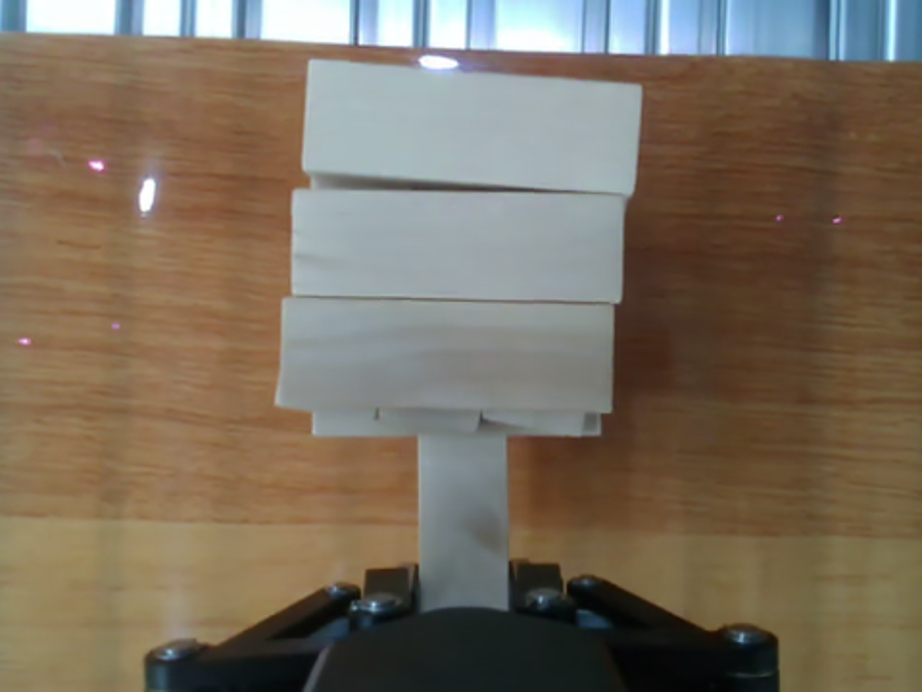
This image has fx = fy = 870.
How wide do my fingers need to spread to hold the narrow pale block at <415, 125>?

Approx. 25 millimeters.

